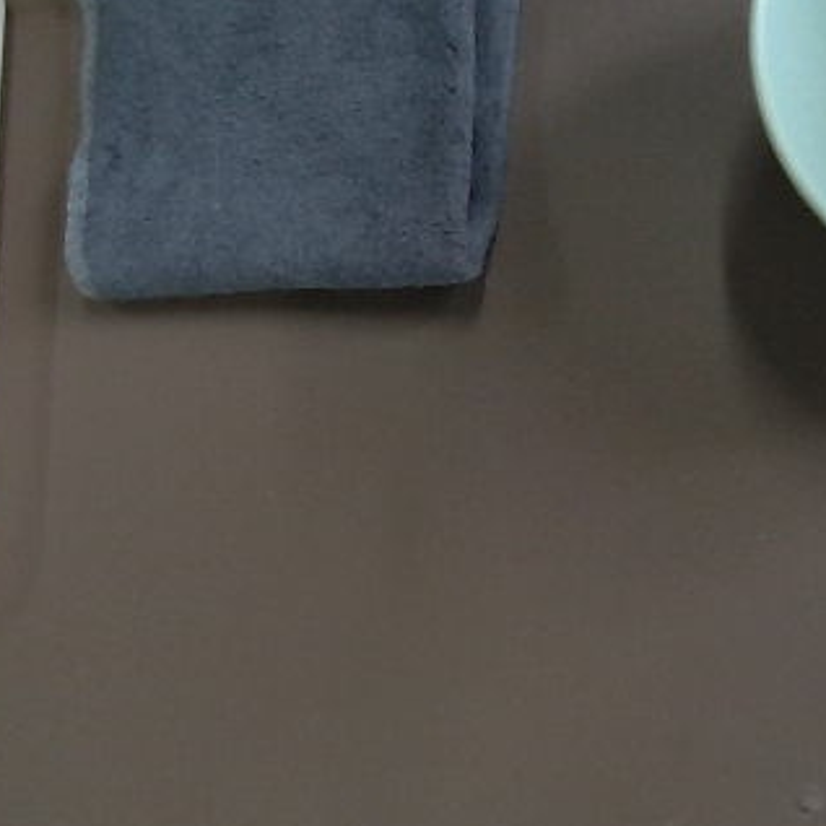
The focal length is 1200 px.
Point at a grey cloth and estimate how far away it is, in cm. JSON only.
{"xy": [297, 63], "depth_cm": 34.2}
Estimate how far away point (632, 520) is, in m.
0.315
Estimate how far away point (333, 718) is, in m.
0.326
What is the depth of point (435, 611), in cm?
32.4
